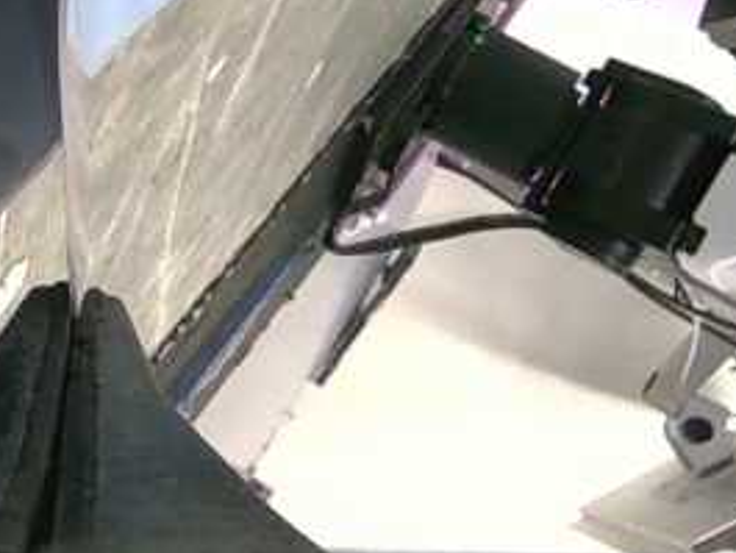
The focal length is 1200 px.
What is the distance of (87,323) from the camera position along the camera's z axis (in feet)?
0.42

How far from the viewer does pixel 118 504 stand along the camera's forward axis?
0.08 metres

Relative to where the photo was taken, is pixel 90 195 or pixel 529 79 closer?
pixel 90 195

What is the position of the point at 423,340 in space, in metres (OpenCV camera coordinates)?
(0.058, 0.073, 1.464)

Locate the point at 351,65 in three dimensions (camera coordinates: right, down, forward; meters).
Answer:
(-0.007, -0.075, 0.432)

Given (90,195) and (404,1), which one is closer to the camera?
(90,195)

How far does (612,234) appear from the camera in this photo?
1.867 feet

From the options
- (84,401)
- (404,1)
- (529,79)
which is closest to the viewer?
(84,401)

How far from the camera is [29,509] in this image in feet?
0.26

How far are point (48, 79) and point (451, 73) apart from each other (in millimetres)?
433

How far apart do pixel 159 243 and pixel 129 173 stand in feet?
0.20

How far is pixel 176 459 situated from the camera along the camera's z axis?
92 mm

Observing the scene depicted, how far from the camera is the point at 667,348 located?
1116 mm

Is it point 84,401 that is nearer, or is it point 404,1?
point 84,401

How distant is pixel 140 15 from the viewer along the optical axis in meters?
0.18

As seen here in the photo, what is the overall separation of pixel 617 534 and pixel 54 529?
41.77 inches

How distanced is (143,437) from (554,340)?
130.1 centimetres

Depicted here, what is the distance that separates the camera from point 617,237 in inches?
22.33

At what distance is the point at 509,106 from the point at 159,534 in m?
0.52

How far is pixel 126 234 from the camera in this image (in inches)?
11.29

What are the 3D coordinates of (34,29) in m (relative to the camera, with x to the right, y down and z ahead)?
(-0.043, -0.032, 0.151)

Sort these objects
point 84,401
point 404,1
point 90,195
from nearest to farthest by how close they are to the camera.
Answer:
point 84,401 < point 90,195 < point 404,1

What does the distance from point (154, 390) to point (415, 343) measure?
4.459 ft
